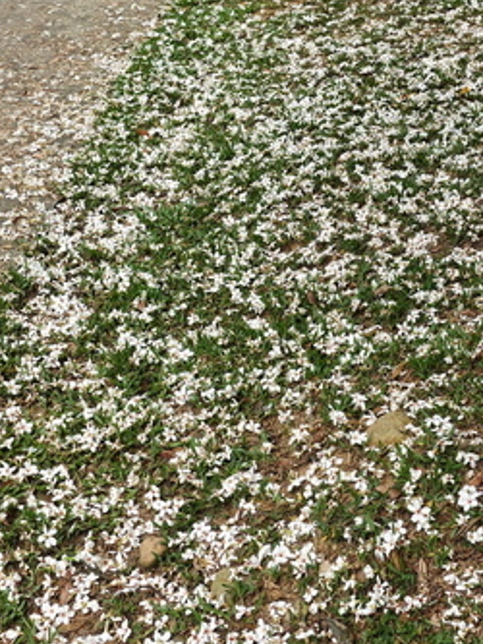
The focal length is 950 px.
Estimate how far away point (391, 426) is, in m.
2.469
